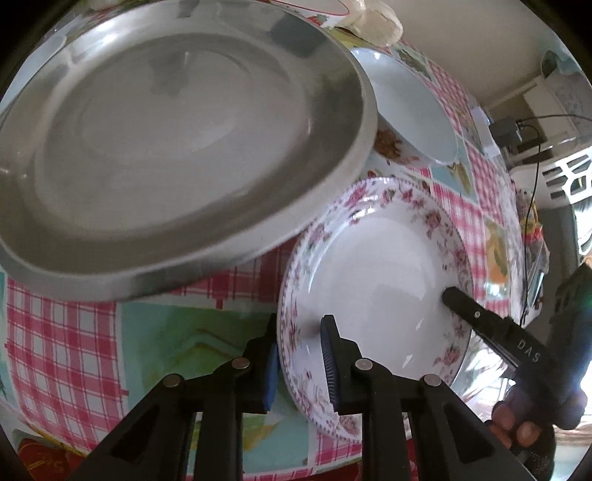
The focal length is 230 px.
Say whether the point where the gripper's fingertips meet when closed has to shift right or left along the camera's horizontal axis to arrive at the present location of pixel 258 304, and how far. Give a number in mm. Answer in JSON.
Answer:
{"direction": "left", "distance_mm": 21}

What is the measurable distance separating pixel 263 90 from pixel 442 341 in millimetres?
239

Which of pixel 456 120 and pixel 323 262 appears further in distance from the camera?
pixel 456 120

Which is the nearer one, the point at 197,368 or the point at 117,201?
the point at 117,201

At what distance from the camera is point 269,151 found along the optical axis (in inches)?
4.14

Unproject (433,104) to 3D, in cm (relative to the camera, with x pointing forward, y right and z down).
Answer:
(14.1, 11.9, -13.9)

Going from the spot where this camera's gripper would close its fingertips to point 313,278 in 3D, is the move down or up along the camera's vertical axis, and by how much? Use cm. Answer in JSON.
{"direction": "up", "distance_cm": 2.5}

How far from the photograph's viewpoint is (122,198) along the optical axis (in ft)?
0.27

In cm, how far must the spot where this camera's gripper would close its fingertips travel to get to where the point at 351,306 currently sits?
3.3

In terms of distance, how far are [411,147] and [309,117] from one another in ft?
0.20

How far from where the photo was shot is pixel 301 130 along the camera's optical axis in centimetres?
11.0

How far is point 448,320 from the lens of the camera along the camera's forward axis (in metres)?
0.16

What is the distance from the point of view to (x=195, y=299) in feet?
0.35

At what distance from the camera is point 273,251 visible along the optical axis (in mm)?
122

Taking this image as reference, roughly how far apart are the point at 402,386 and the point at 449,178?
0.24 meters

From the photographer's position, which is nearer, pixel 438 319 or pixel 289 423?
pixel 289 423

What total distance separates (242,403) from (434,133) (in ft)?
0.72

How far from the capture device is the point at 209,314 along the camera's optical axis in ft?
0.35

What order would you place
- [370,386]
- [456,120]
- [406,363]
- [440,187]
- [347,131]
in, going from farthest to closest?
[456,120] → [440,187] → [406,363] → [347,131] → [370,386]

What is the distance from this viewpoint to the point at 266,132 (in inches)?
4.39

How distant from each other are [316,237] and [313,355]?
0.07m

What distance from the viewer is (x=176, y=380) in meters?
0.06

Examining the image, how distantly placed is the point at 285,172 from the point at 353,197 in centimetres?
4.6

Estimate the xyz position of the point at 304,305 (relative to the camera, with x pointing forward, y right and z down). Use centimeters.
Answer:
(12.1, 0.2, 2.4)

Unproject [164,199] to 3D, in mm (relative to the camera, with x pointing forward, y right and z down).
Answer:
(88, -62, -28)

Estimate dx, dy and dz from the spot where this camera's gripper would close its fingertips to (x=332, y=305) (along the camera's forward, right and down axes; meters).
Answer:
(0.001, 0.020, -0.009)

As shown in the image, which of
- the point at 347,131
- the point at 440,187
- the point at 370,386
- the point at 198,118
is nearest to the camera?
the point at 370,386
